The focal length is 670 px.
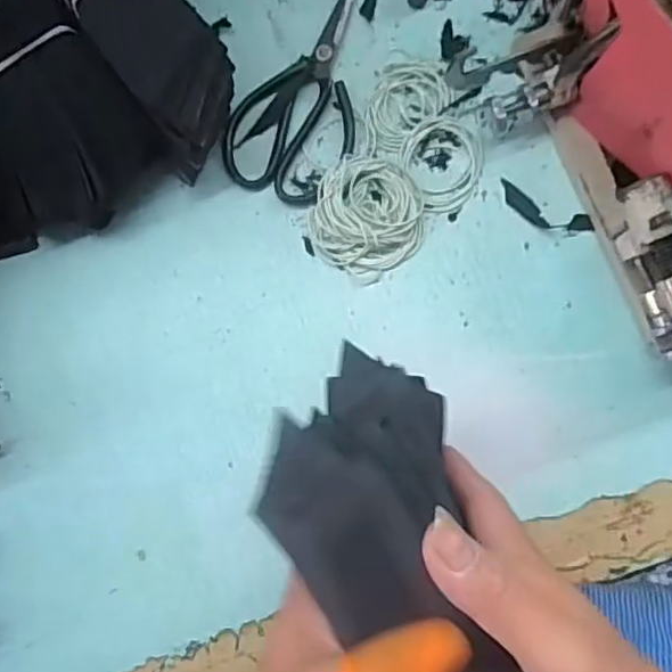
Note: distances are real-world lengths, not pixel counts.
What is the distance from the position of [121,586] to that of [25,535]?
0.253 ft

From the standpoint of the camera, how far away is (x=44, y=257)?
47.7 cm

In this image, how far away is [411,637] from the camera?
24.6cm

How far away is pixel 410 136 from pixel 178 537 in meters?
0.32

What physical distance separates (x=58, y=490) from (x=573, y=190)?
16.31 inches

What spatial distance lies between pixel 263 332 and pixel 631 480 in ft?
0.87

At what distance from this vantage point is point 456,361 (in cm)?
46.8

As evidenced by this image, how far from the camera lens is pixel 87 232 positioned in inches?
18.97

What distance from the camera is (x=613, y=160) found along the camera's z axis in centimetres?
46.8

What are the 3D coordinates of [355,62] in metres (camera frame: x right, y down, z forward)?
(0.013, -0.195, 0.487)

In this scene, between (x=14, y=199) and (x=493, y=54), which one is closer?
(x=14, y=199)

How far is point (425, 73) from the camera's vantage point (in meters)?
0.48

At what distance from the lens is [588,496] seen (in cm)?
46.0

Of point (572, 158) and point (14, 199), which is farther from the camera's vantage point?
point (572, 158)

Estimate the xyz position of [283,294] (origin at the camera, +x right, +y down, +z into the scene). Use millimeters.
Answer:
(-39, -29, 476)

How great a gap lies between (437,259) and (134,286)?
0.22m

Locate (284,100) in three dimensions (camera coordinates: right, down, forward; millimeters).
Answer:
(-38, -167, 480)

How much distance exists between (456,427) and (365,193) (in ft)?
0.56

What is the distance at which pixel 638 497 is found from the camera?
461 mm

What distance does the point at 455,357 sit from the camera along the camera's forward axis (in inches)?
18.42
